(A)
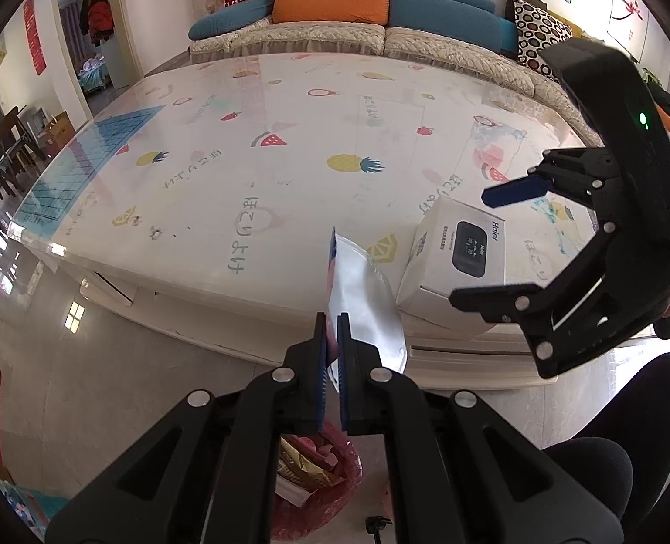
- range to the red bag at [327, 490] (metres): 0.316
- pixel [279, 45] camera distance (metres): 0.876
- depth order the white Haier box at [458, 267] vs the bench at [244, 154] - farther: bench
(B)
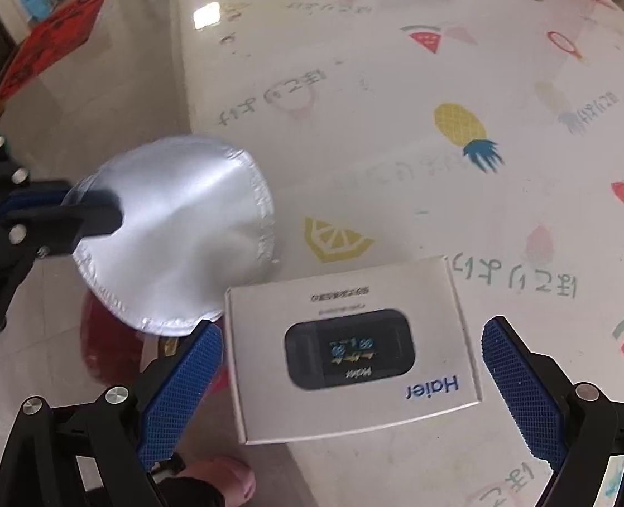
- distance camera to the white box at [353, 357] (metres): 0.117
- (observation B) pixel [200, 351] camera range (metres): 0.100
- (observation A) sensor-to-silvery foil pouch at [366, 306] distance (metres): 0.139
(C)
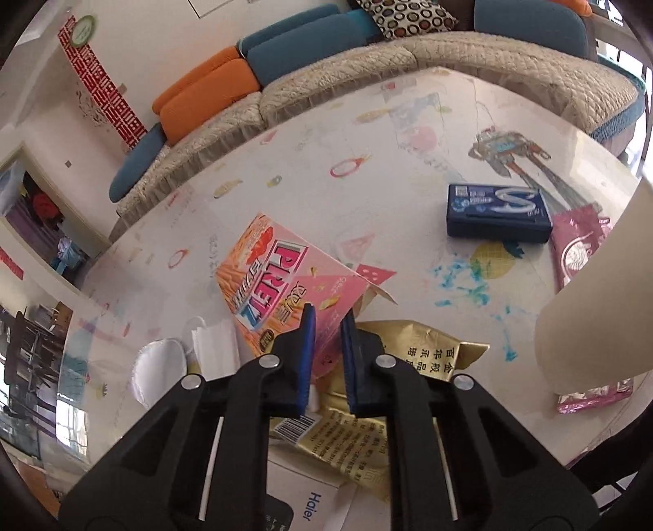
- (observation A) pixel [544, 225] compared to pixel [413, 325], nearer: pixel [413, 325]
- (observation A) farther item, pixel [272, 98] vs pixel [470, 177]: pixel [272, 98]
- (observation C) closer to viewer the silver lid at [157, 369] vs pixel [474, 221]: pixel [474, 221]
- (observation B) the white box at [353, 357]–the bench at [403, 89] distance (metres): 0.185
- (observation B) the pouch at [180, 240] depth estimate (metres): 0.137
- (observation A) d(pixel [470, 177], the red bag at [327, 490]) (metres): 0.481
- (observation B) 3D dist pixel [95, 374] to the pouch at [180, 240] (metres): 0.370
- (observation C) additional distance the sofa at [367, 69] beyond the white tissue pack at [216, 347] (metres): 0.658
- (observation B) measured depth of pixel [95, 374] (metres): 0.369
